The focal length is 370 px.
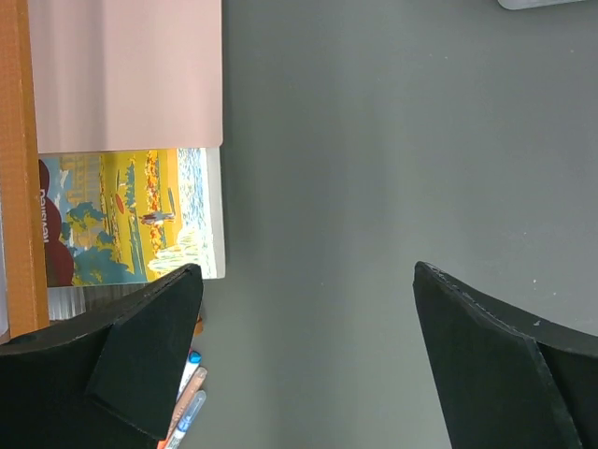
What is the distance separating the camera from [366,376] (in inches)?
13.85

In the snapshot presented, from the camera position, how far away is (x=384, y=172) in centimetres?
34.5

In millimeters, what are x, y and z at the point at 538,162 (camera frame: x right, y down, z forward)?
(216, -58, 332)

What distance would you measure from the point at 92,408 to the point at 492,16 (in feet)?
1.34

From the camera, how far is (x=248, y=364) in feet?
1.19

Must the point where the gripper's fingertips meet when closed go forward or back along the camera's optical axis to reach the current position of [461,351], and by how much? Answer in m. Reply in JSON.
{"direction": "back", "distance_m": 0.047}

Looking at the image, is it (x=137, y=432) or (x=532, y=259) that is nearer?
(x=137, y=432)

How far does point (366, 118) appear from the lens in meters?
0.34

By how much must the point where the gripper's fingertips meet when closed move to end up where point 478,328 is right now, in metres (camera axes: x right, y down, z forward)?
(0.043, 0.007, -0.057)

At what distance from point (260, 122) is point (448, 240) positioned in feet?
0.69

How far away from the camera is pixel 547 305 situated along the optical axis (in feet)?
1.10

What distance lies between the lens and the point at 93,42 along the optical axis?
31.4 cm

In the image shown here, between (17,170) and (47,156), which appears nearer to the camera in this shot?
(17,170)

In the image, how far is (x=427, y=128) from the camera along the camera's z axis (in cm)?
34.0

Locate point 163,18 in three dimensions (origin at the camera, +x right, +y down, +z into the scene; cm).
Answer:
(-12.3, -18.1, 31.5)

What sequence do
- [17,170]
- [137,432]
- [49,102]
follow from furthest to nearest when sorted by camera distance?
[49,102], [17,170], [137,432]

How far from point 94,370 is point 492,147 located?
354 mm

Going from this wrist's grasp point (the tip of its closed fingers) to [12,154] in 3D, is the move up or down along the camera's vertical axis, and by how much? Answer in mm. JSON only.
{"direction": "up", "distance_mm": 60}

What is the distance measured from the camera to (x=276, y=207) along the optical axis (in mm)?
356

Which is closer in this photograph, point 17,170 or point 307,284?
point 17,170

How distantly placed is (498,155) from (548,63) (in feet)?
0.31

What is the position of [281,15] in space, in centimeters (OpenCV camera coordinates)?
(-2.1, -20.3, 35.0)

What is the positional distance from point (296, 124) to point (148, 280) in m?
0.20

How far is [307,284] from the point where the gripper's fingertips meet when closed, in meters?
0.21

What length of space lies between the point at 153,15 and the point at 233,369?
0.34 m

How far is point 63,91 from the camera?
312 millimetres

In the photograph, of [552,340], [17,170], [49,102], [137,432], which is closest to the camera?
[552,340]
